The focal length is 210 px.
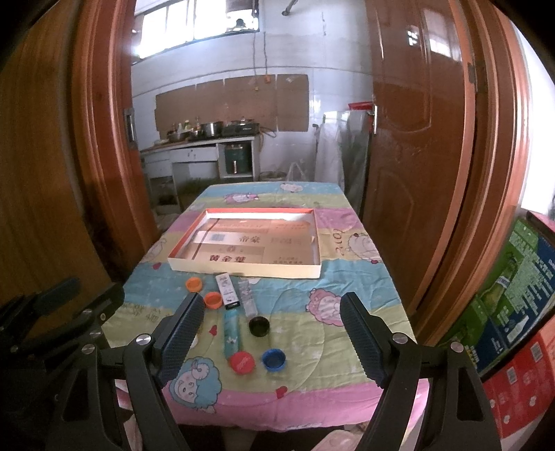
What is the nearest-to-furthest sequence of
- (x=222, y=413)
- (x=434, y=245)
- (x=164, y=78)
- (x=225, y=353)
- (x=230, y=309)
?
(x=222, y=413)
(x=225, y=353)
(x=230, y=309)
(x=434, y=245)
(x=164, y=78)

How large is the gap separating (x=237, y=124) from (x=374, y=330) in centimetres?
196.4

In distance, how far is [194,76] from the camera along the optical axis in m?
1.782

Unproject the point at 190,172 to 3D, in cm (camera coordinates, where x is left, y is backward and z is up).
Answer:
(89.4, -212.6, 70.3)

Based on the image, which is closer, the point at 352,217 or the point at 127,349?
the point at 127,349

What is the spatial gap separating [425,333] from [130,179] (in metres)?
1.001

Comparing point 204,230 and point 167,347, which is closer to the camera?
point 167,347

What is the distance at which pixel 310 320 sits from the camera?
11.96 inches

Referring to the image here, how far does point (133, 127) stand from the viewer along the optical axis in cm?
37.3

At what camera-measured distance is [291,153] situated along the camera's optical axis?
7.274ft

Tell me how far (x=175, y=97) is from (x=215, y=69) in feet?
1.883

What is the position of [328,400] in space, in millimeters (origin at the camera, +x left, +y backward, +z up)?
(-66, -196, -195)

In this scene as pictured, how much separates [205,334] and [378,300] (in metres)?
0.287

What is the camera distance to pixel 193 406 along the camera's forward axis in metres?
0.189

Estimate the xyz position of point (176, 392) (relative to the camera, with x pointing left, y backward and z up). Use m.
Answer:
(0.125, -0.202, -0.199)

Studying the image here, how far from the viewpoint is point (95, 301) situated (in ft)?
0.334

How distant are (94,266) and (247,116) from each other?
2204 mm

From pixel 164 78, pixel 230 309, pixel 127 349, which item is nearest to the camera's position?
pixel 127 349

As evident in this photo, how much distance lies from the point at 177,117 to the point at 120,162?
7.357ft

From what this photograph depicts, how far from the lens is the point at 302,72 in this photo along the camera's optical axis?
5.724ft

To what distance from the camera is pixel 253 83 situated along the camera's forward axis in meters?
1.841

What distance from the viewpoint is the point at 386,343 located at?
70 millimetres

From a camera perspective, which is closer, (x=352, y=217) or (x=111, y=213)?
(x=111, y=213)
